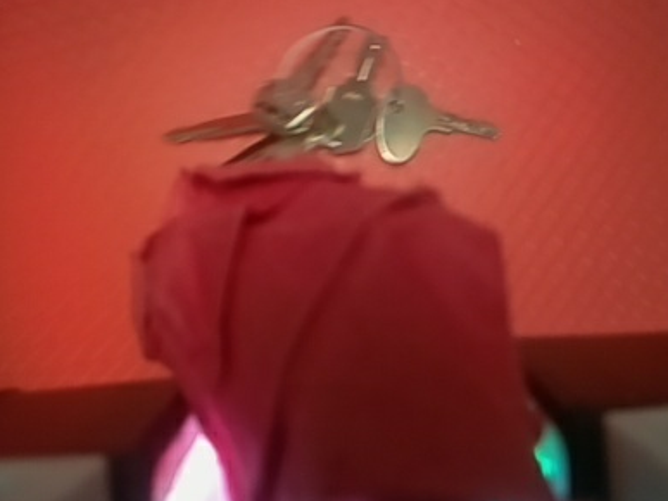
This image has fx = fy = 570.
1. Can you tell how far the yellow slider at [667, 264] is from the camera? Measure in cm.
There isn't a yellow slider in this view.
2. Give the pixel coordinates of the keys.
[340, 116]
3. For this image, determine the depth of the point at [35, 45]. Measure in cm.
23.6 centimetres
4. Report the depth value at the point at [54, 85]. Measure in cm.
23.7 centimetres
